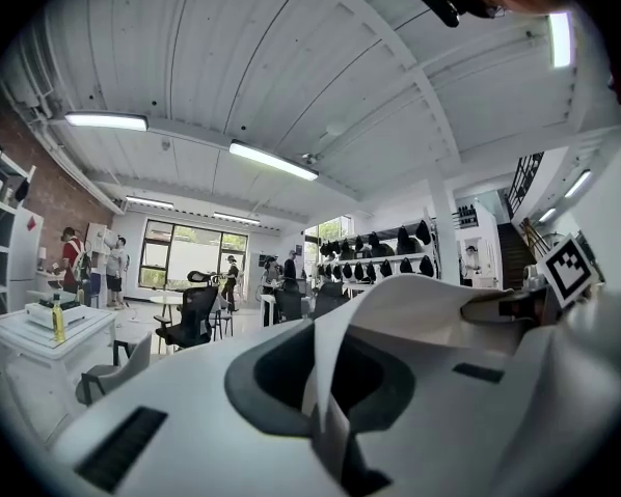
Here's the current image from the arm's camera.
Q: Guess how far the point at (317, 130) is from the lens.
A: 5.3 ft.
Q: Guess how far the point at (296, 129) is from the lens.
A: 5.3 ft.
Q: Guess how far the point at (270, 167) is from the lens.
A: 7.7 ft.
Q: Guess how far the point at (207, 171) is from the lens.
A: 7.6 ft.
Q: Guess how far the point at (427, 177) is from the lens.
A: 6.5 ft.
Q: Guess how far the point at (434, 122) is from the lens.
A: 4.0 ft.
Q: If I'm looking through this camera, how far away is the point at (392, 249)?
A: 7.2 ft.
